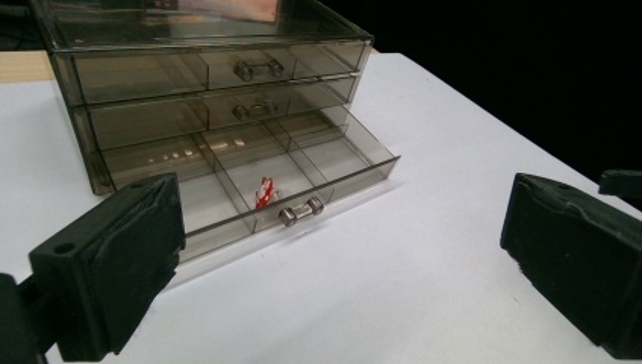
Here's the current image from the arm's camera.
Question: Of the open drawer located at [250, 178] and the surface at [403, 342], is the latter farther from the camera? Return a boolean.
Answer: False

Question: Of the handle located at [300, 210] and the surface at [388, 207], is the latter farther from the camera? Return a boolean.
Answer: True

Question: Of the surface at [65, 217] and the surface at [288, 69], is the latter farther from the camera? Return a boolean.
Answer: True

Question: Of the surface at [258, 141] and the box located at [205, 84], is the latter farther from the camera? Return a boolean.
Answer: False

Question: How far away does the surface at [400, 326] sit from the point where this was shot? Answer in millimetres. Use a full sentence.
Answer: Seen from the camera, the surface at [400, 326] lies at a depth of 214 millimeters.

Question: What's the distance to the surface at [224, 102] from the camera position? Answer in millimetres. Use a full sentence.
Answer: Looking through the camera, the surface at [224, 102] is about 236 millimeters away.

